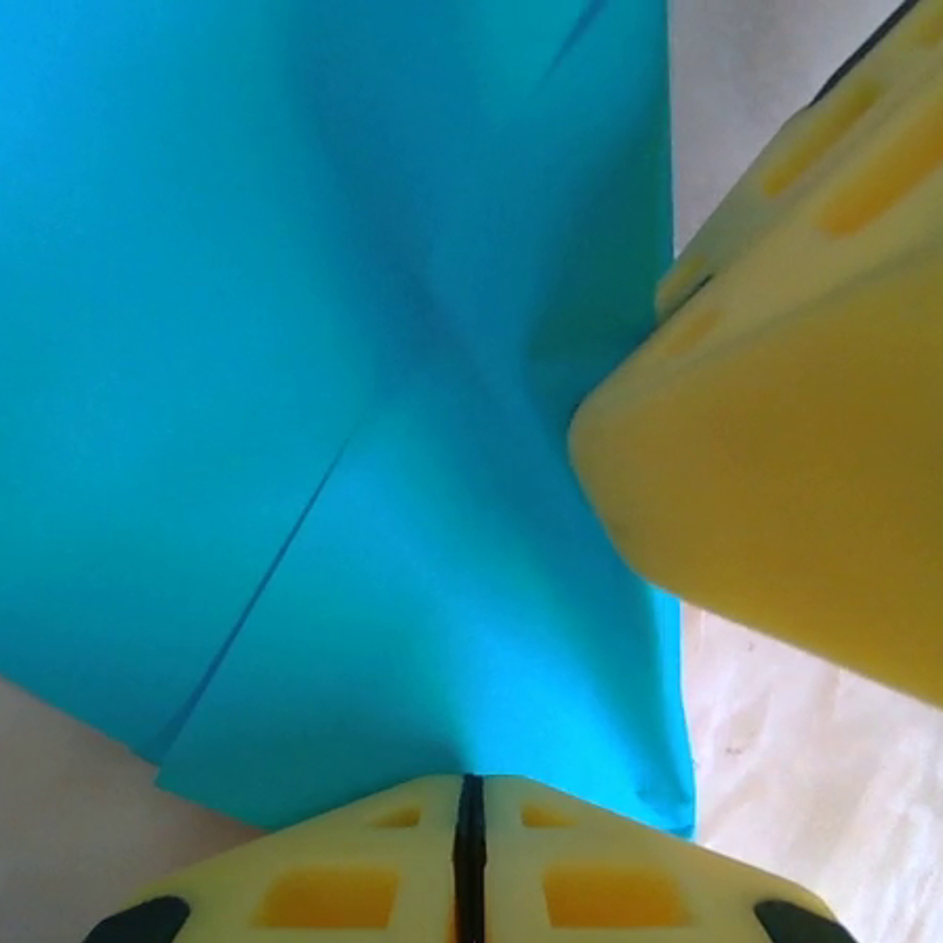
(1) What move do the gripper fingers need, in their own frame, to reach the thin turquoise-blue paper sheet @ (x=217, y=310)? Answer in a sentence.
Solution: To touch the thin turquoise-blue paper sheet @ (x=217, y=310), the robot must shift its gripper 2.3 cm left, 5.6 cm up and 0.4 cm forward.
